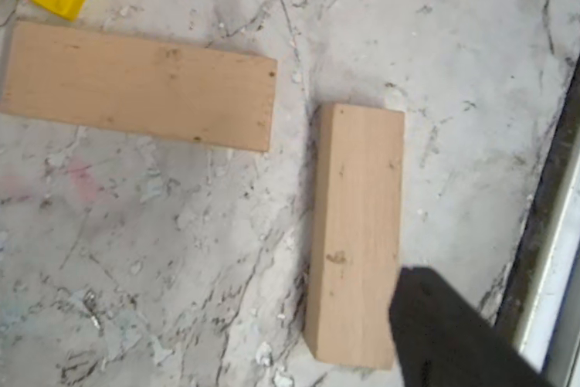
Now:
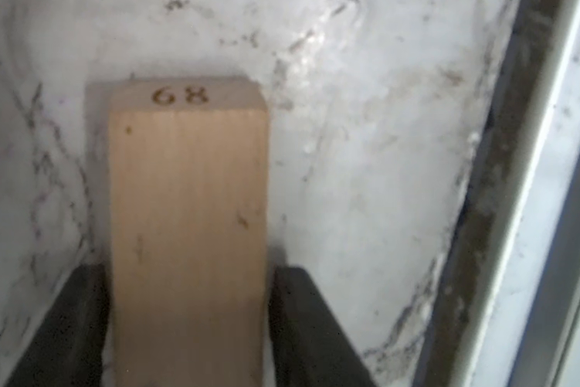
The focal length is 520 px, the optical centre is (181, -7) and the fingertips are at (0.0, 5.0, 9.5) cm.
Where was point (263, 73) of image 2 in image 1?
[426, 130]
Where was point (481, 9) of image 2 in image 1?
[536, 128]
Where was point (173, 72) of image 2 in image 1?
[378, 108]
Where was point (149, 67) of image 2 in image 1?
[370, 106]
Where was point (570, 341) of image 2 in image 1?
out of view
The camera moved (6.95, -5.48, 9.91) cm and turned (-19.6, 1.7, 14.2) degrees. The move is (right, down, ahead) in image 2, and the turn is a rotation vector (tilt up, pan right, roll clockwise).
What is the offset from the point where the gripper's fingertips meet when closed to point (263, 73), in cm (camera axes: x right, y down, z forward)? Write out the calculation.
Same point in image 1: (426, 130)
Lens distortion: small
Corrected for the turn = (426, 130) rotated by (19.6, -1.7, -14.2) degrees = (409, -110)
Parallax in y = -110 - 73 = -183 px
Pixels from centre = -110 - (-7) = -103 px
Depth = (focal length * move down - pixels from centre * move ahead) / parallax = (520 * (-5.48) - (-103) * 9.91) / (-183) = (-2849.6 - (-1020.73)) / (-183) = -1828.87 / (-183) = 10.0 cm
Right of the camera = (x - centre x) * depth / focal length = (263 - 181) * 10.0 / 520 = 1.6 cm
Down from the camera = (y - centre y) * depth / focal length = (73 - (-7)) * 10.0 / 520 = 1.5 cm
From the fingertips = (right, down, depth) - fingertips = (1.6, 1.5, 10.0) - (0.0, 5.0, 9.5) = (1.6, -3.5, 0.5) cm
Between the fingers? no
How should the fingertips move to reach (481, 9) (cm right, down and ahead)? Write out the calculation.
Same point in image 1: (536, 128)
Lens distortion: small, but non-square pixels can throw off triangulation
Estimated depth: about 9.5 cm
Right of the camera = (x - centre x) * depth / focal length = (481 - 181) * 9.5 / 520 = 5.5 cm
Down from the camera = (y - centre y) * depth / focal length = (9 - (-7)) * 9.5 / 520 = 0.3 cm
From the fingertips = (right, down, depth) - fingertips = (5.5, 0.3, 9.5) - (0.0, 5.0, 9.5) = (5.5, -4.7, 0.0) cm
Between the fingers? no
